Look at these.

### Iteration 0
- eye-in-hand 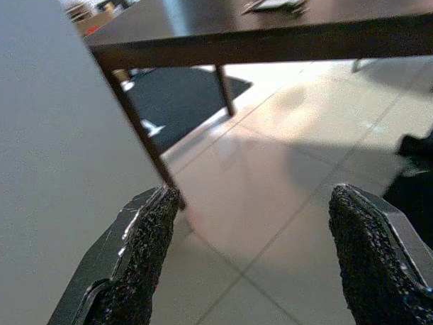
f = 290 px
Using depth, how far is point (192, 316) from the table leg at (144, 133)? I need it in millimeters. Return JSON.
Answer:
{"value_mm": 570}

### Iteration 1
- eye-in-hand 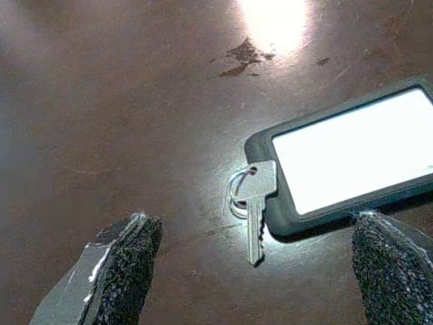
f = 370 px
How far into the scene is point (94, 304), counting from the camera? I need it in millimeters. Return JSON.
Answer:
{"value_mm": 70}

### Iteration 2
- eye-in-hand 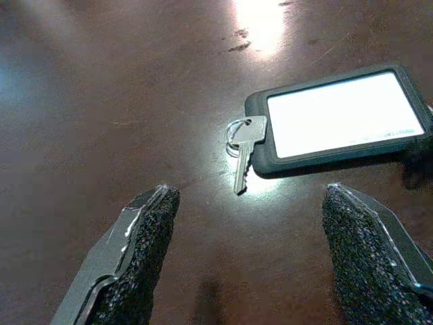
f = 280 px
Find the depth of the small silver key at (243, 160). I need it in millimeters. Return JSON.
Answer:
{"value_mm": 188}
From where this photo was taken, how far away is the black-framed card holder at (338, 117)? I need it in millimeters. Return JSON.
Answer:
{"value_mm": 182}
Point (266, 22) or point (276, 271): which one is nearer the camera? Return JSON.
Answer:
{"value": "point (276, 271)"}
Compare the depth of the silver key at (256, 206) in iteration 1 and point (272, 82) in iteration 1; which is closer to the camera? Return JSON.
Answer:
{"value": "silver key at (256, 206) in iteration 1"}

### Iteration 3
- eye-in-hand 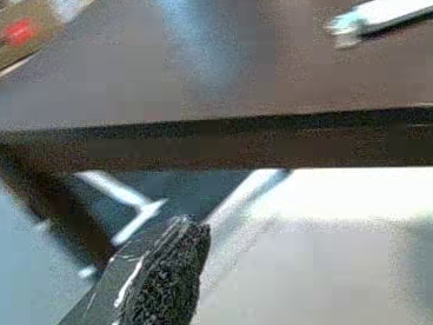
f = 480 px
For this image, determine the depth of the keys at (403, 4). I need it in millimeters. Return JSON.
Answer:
{"value_mm": 364}
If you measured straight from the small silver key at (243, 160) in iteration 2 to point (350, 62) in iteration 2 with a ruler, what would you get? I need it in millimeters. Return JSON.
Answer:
{"value_mm": 117}
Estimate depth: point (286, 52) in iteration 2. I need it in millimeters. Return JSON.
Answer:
{"value_mm": 234}
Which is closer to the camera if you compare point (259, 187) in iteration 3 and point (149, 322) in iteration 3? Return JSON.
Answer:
{"value": "point (149, 322) in iteration 3"}
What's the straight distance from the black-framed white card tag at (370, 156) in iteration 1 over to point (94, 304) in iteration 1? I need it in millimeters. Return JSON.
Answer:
{"value_mm": 159}
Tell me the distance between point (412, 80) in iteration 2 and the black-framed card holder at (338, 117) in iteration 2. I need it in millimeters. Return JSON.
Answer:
{"value_mm": 55}
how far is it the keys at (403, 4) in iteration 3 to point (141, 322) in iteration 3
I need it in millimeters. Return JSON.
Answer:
{"value_mm": 361}
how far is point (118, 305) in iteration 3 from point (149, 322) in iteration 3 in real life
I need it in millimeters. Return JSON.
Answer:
{"value_mm": 6}
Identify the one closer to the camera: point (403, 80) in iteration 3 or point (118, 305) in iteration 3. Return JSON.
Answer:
{"value": "point (118, 305) in iteration 3"}
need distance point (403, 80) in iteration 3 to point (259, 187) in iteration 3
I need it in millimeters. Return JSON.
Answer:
{"value_mm": 1057}
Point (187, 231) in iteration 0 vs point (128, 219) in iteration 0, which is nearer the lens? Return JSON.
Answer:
{"value": "point (128, 219) in iteration 0"}
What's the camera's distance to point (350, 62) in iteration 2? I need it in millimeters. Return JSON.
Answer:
{"value_mm": 212}
